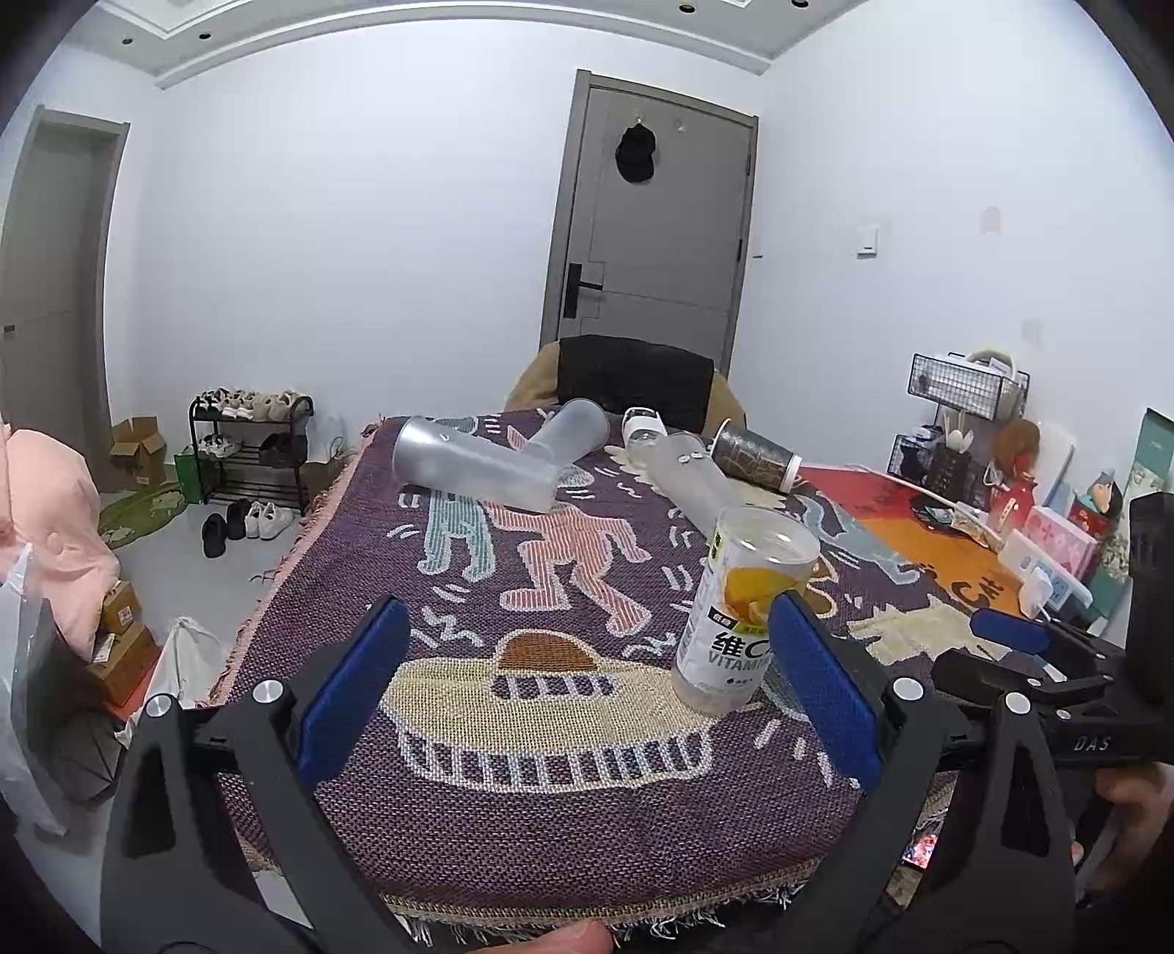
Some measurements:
In the picture, if the frosted tumbler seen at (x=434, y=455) slid a little to the left, would the sideways gap between the frosted tumbler and the frosted translucent cup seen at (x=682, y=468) widen? Yes.
To move the bottle seen at (x=764, y=555) away from the middle of the image, do I slide it right or left? Right.
Between saying the bottle seen at (x=764, y=555) is on the photo's right and saying it is on the photo's left, which is accurate, the second or the first? The first.
Moving the frosted translucent cup only sideways to close the gap with the frosted tumbler, does it go right or left? Left.
If the camera may only move in a straight line, which of the bottle seen at (x=764, y=555) or the frosted tumbler is the longer trip to bump? The frosted tumbler.
